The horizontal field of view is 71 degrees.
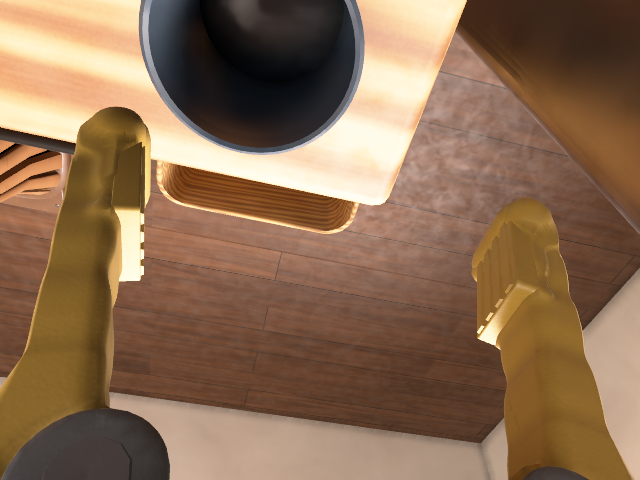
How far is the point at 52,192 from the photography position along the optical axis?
41.43 inches

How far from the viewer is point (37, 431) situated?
5.7cm

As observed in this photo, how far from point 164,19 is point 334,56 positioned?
88 mm

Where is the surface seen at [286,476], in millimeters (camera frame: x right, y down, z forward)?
(-136, 963, 1835)

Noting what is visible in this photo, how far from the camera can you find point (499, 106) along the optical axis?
3.758 ft

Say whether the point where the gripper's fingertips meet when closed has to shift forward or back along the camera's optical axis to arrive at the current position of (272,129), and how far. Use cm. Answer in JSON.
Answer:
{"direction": "forward", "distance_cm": 7.7}

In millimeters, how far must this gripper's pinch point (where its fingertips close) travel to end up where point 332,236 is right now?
1271

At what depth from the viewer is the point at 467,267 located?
58.27 inches

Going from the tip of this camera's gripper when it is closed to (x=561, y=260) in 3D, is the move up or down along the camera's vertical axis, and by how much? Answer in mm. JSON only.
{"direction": "down", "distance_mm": 19}

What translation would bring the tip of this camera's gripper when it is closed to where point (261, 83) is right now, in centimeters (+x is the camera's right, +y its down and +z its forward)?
(-3.5, -7.5, 12.1)

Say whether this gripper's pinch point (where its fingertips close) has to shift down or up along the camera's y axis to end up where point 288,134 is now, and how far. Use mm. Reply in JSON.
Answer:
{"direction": "up", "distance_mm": 34}

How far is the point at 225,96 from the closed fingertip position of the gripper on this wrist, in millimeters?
118

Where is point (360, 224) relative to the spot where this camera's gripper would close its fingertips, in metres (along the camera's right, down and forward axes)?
(0.122, -0.034, 1.242)

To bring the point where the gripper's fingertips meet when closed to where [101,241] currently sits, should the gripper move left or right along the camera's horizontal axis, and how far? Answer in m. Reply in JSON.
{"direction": "left", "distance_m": 0.043}

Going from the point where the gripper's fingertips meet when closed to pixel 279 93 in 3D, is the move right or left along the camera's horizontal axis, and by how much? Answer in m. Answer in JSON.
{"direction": "left", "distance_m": 0.024}

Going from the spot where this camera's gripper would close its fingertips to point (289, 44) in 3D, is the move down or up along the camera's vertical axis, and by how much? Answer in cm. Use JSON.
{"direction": "up", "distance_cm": 9.4}

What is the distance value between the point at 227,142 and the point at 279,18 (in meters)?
0.088

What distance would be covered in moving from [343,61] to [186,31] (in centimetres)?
7.6

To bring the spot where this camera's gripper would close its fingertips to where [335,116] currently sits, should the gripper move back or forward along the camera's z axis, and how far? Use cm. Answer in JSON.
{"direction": "forward", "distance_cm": 5.3}

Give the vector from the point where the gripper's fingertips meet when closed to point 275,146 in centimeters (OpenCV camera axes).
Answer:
(-2.2, -2.8, 6.3)
